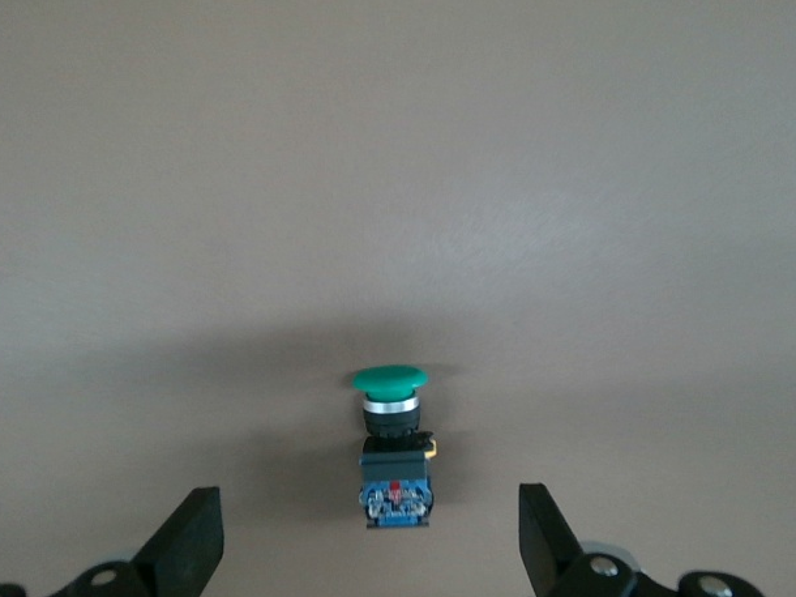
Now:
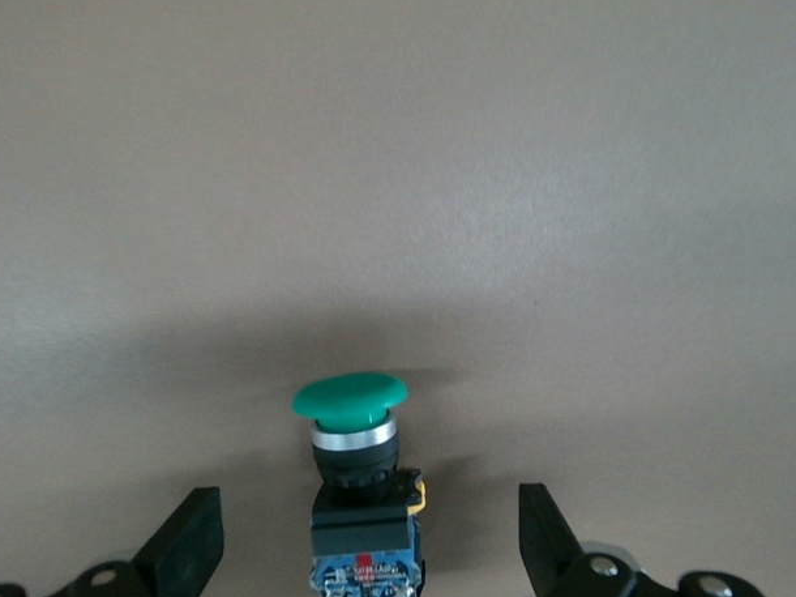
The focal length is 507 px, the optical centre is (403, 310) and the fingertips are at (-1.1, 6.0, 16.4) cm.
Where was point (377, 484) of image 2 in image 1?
[406, 437]
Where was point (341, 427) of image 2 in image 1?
[383, 398]
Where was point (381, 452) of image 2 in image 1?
[409, 416]
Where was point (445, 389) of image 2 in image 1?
[452, 379]
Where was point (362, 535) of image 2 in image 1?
[394, 469]
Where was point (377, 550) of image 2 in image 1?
[404, 479]
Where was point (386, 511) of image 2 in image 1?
[411, 454]
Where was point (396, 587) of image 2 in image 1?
[414, 504]
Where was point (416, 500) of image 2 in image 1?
[430, 449]
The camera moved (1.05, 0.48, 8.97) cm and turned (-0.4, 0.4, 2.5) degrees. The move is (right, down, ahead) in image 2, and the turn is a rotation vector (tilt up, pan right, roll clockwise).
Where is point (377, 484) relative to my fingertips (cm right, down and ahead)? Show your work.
Match in image 1: (406, 437)
Lens distortion: small
Without the rotation = (406, 437) rotated by (0.4, -0.4, -2.5) degrees = (408, 433)
Disparity in y = 433 − 484 = -51 px
Pixels from centre = 433 − 310 = 123 px
Depth = (focal length × move down − pixels from centre × move ahead) ÷ disparity = (507 × 0.48 − 123 × 8.97) ÷ (-51) = (243.36 − 1103.31) ÷ (-51) = -859.95 ÷ (-51) = 16.9 cm
Right of the camera = (x − centre x) × depth ÷ focal length = (377 − 403) × 16.9 ÷ 507 = -0.9 cm
Down from the camera = (y − centre y) × depth ÷ focal length = (484 − 310) × 16.9 ÷ 507 = 5.8 cm
From the fingertips = (right, down, depth) − fingertips = (-0.9, 5.8, 16.9) − (-1.1, 6.0, 16.4) = (0.2, -0.2, 0.5) cm
Between the fingers? yes
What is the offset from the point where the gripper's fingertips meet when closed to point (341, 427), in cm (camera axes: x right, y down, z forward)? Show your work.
Match in image 1: (383, 398)
Lens distortion: small
Without the rotation = (383, 398) rotated by (0.4, -0.4, -2.5) degrees = (383, 395)
Disparity in x = 383 − 341 = 42 px
Pixels from centre = 383 − 403 = -20 px
Depth = (focal length × move right − pixels from centre × move ahead) ÷ disparity = (507 × 1.05 − (-20) × 8.97) ÷ 42 = (532.35 − (-179.4)) ÷ 42 = 711.75 ÷ 42 = 16.9 cm
Right of the camera = (x − centre x) × depth ÷ focal length = (341 − 403) × 16.9 ÷ 507 = -2.1 cm
Down from the camera = (y − centre y) × depth ÷ focal length = (427 − 310) × 16.9 ÷ 507 = 3.9 cm
From the fingertips = (right, down, depth) − fingertips = (-2.1, 3.9, 16.9) − (-1.1, 6.0, 16.4) = (-1.0, -2.1, 0.5) cm
Between the fingers? no
